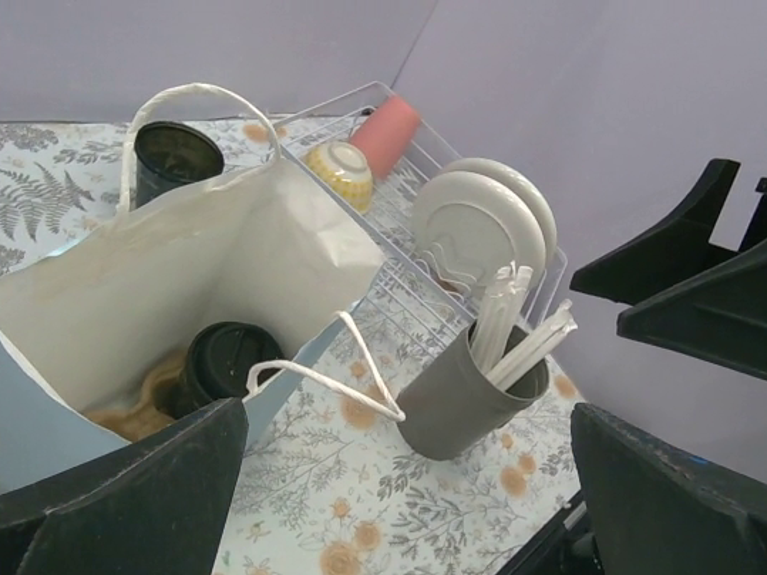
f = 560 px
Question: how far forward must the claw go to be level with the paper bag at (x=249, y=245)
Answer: 26.0 cm from the fingertips.

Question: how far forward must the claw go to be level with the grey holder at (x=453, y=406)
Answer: 24.9 cm from the fingertips.

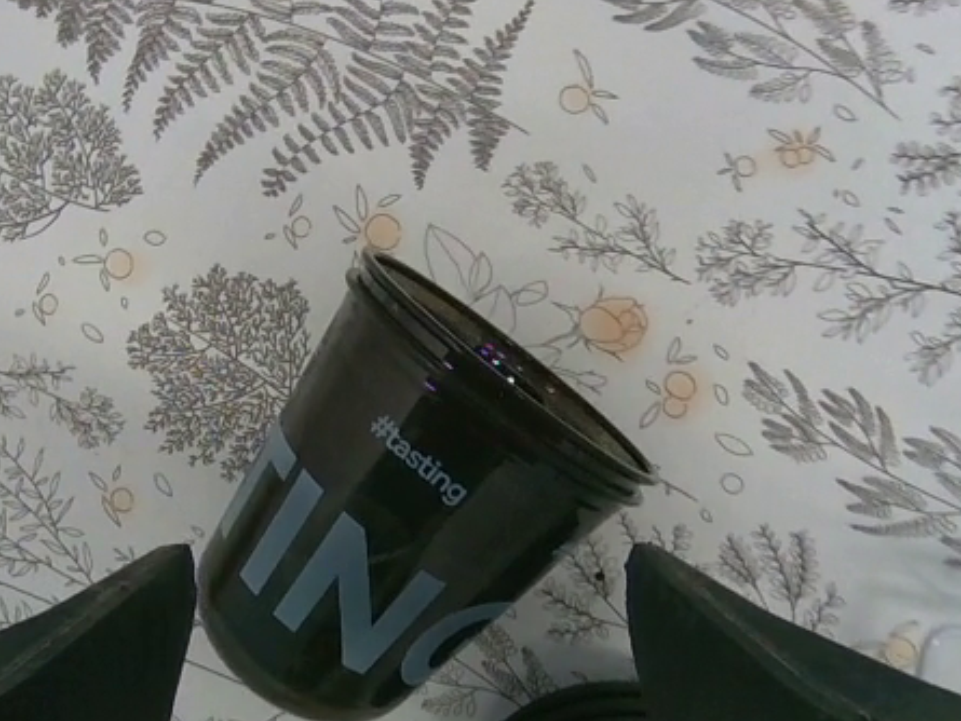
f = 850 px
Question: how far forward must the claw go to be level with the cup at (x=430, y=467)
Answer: 2.8 cm from the fingertips.

